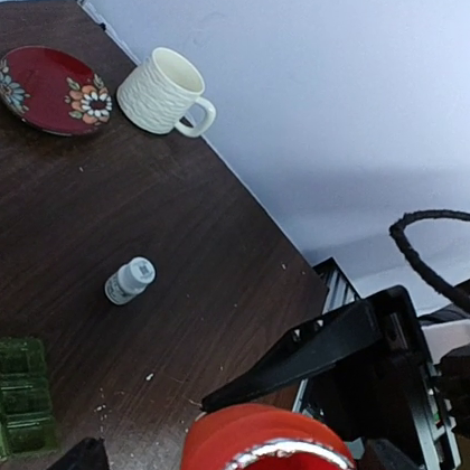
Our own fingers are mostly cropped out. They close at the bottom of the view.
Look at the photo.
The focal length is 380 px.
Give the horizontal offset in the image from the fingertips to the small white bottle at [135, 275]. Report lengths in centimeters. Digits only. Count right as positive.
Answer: -8.6
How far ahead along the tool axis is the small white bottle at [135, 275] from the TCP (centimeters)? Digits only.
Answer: 22.3
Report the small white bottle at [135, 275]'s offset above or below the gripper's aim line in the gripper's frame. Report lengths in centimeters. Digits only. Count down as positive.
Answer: 5.1
